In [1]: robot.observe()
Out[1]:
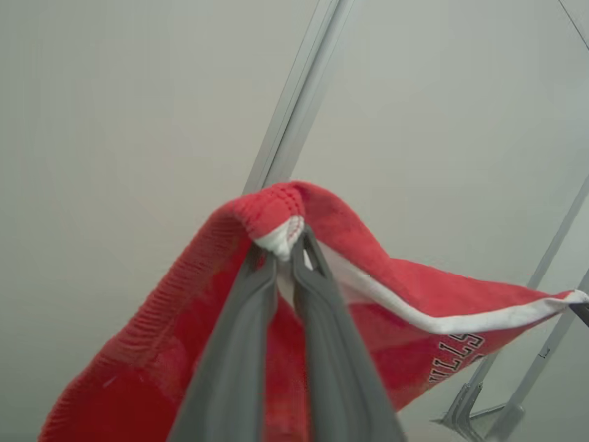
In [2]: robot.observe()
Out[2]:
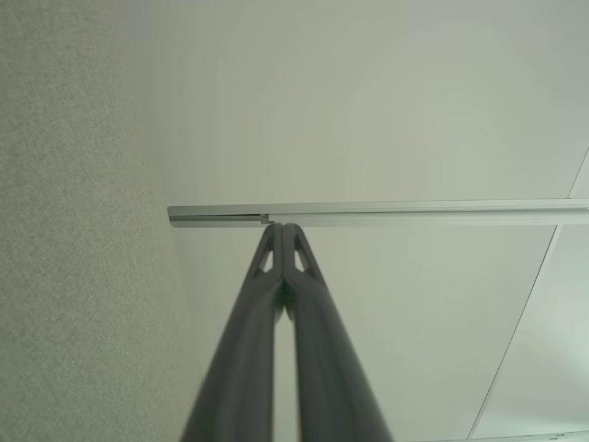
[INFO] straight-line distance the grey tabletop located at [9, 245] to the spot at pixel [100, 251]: 8.7cm
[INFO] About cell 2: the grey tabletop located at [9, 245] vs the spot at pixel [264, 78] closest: The grey tabletop located at [9, 245]
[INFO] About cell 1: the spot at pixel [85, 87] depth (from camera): 33.4cm
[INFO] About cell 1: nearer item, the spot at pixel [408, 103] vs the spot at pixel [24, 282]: The spot at pixel [24, 282]
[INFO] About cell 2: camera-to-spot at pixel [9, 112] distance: 16.8cm
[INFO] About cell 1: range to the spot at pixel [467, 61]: 52.6cm
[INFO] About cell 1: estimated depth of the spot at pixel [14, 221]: 35.5cm
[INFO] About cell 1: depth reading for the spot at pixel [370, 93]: 48.0cm
